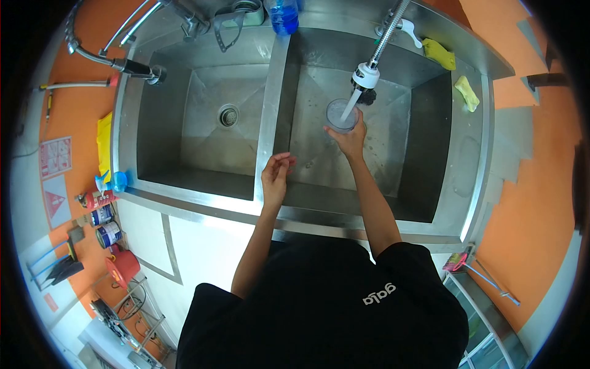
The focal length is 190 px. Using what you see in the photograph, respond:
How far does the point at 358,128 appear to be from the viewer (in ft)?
1.420

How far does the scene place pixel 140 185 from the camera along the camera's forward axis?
511 mm

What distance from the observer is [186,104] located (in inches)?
28.82

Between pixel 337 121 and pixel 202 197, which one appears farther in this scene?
pixel 202 197

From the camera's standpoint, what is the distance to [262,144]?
46.0 cm

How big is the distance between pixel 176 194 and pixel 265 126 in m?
0.358

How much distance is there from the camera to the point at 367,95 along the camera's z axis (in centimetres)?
66.3

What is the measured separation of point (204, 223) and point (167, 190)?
61.65 inches

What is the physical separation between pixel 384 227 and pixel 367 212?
2.19 inches

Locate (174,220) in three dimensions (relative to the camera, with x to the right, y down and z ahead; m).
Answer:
(-1.231, 0.323, 1.542)

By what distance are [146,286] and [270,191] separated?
2.509 meters

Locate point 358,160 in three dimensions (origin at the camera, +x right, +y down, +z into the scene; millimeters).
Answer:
(146, -67, 451)

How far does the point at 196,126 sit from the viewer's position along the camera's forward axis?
760 millimetres

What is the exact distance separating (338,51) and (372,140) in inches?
15.06

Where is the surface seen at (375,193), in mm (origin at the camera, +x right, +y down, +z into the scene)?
(174, 14, 405)

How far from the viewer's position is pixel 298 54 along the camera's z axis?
0.536m

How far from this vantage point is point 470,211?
1.490 feet

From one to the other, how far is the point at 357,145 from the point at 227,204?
0.384 meters

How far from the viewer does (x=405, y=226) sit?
1.669 feet
